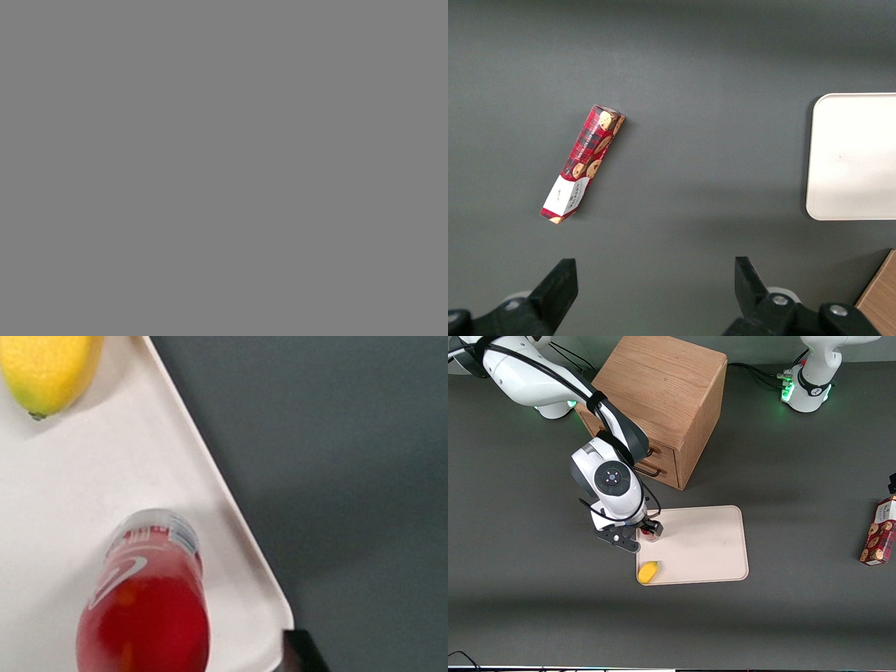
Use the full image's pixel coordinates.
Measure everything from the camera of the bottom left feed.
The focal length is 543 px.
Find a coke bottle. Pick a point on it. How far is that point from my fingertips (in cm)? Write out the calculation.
Where the fingertips would meet: at (126, 643), depth ≈ 15.5 cm
Coke bottle: at (142, 627), depth ≈ 16.7 cm
Forward = object depth − fingertip depth = 16.7 − 15.5 = 1.2 cm
Right of the fingertips ≈ 0.4 cm
Down from the fingertips ≈ -0.1 cm
Distance = √(forward² + right² + down²) = √(1.2² + 0.4² + (-0.1)²) = 1.3 cm
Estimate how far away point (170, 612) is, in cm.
17.5
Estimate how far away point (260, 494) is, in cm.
30.2
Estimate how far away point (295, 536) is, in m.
0.306
